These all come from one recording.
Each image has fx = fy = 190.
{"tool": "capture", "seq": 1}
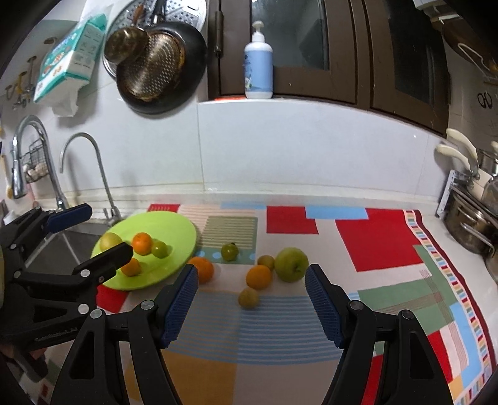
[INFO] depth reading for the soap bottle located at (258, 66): 29.7 cm.
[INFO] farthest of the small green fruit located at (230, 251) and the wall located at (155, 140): The wall.
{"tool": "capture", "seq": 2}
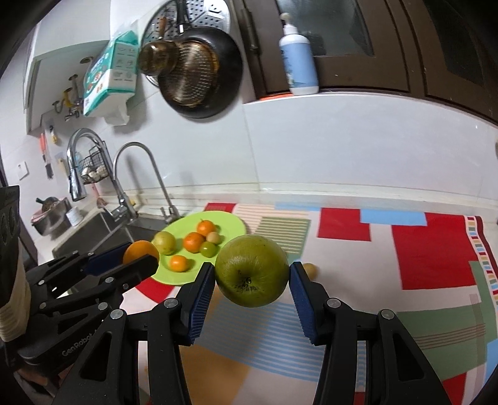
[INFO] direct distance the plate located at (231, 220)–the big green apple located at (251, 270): 31.0 cm.
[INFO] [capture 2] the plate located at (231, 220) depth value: 40.9 cm.
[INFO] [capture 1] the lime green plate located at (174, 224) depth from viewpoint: 36.7 cm.
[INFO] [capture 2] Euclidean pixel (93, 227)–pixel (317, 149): 94.0 cm.
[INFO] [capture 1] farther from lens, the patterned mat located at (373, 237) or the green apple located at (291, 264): The patterned mat.
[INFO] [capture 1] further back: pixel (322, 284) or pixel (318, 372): Pixel (318, 372).
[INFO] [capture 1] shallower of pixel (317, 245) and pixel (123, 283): Pixel (123, 283).
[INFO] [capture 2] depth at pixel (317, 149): 34.9 cm.
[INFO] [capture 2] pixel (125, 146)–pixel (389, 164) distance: 54.1 cm.
